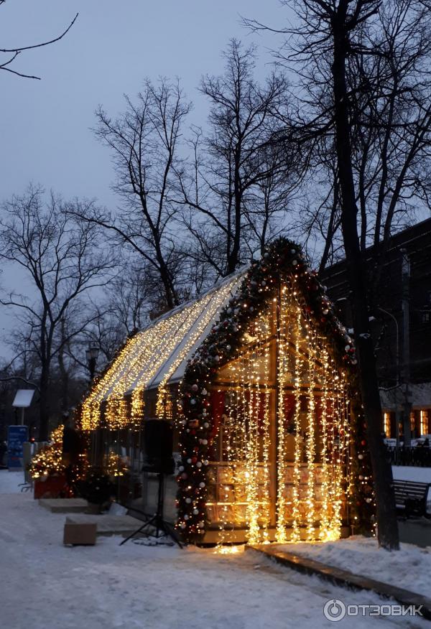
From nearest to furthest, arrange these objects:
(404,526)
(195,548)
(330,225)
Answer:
(195,548)
(404,526)
(330,225)

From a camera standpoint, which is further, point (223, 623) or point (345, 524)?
point (345, 524)

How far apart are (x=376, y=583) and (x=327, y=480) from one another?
4.10m

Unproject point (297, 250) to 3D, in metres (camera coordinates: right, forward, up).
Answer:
(1.29, 11.75, 1.02)

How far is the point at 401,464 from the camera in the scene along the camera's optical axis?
27.8 meters

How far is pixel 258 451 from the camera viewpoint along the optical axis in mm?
11562

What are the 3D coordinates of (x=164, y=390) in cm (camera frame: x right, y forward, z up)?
(-80, 1178, -121)

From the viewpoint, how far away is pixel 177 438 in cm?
1149

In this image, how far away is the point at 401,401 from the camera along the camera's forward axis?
3775 centimetres

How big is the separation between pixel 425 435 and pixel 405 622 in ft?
108

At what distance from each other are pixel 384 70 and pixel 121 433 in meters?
8.48

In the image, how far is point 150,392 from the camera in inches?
497

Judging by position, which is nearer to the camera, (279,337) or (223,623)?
(223,623)

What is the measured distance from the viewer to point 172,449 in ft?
36.9

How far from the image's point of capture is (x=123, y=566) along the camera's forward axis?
8.91 metres

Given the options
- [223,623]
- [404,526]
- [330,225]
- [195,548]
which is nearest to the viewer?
[223,623]

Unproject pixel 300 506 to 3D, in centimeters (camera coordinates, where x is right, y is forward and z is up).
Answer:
(132, 1148, -297)

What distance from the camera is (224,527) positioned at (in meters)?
10.8

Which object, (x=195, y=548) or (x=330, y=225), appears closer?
(x=195, y=548)

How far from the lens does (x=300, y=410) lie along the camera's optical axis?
1201 cm

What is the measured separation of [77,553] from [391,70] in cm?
910

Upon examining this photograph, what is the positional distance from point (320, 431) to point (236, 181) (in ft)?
34.8

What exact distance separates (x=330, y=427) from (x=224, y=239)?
13.9 metres
